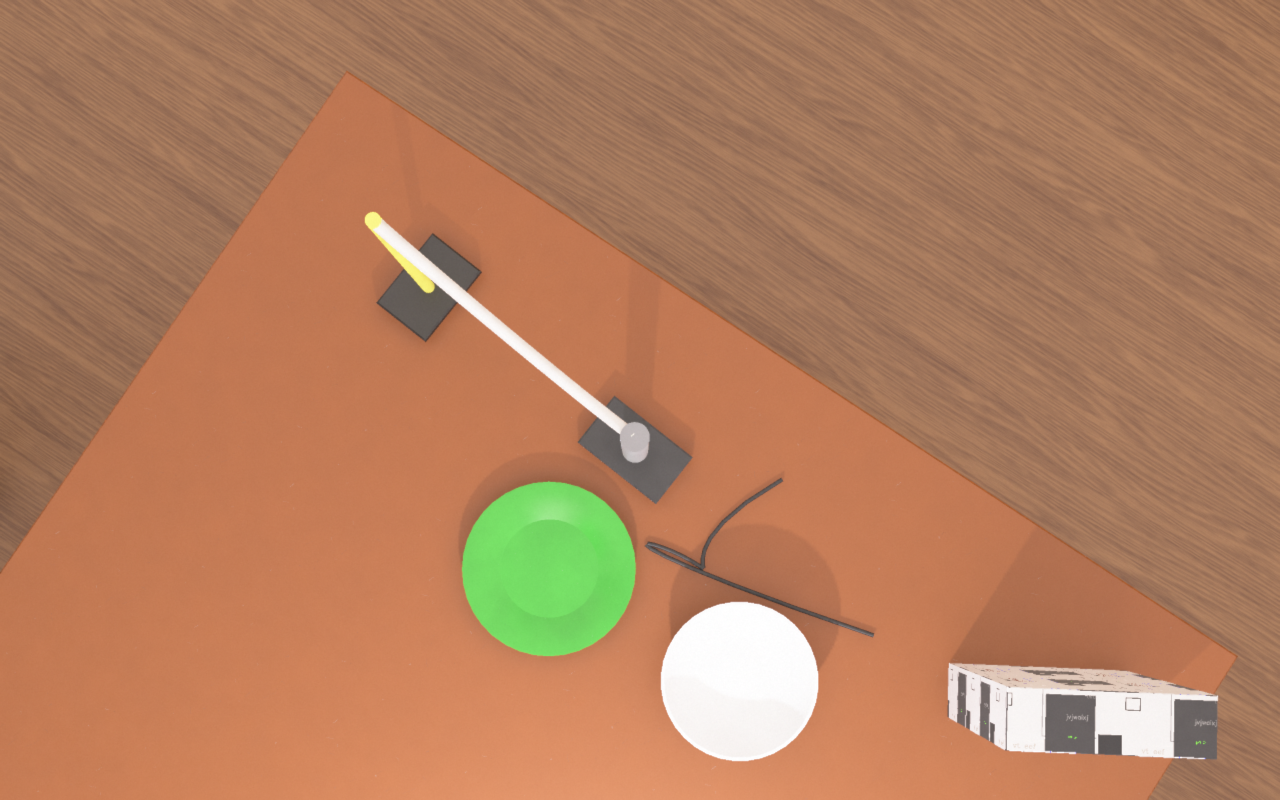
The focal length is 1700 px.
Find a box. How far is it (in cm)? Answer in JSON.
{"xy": [1082, 711], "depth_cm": 153.3}
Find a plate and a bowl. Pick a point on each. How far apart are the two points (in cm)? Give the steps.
Plate: at (548, 568), depth ≈ 182.9 cm
Bowl: at (739, 681), depth ≈ 181.9 cm
Offset in the image plane ≈ 23.8 cm
Depth offset = 182.9 - 181.9 = 1.0 cm
Distance = √(offset in the image plane² + depth offset²) = √(23.8² + 1.0²) = 23.8 cm
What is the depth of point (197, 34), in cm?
280.9
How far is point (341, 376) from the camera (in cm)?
184.9
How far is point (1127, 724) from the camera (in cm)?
153.2
